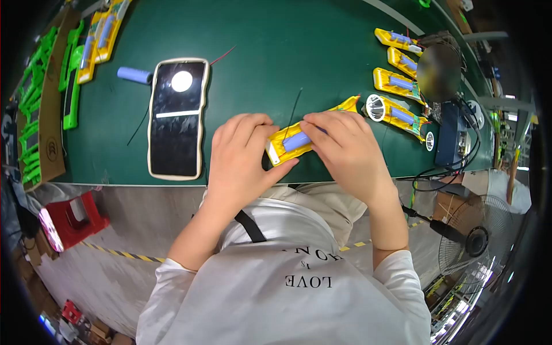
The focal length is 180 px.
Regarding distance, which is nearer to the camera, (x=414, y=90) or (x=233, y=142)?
(x=233, y=142)

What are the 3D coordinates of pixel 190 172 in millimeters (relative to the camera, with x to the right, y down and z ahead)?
(-108, 2, 226)

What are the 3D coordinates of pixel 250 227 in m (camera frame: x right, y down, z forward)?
(-0.038, 0.109, 0.333)

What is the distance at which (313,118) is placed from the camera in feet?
0.681

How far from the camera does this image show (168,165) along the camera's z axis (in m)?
0.218

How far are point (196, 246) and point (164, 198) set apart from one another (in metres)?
0.846

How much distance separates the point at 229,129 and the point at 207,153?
0.057m

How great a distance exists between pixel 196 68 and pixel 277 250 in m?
0.292

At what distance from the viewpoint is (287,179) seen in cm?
26.3

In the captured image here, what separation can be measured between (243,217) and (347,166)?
221 mm

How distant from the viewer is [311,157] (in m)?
0.269

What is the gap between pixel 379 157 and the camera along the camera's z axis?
0.192 m

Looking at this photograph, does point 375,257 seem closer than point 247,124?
No

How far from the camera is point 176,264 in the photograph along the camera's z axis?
0.248 m

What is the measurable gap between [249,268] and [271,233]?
123mm

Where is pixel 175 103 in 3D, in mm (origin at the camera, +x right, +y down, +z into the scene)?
(-125, -89, 200)

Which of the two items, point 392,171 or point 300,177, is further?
point 392,171

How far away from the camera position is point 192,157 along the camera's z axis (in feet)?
0.731

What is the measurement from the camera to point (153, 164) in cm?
21.3

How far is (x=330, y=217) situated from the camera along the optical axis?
1.421ft

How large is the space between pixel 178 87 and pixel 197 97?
3.2cm
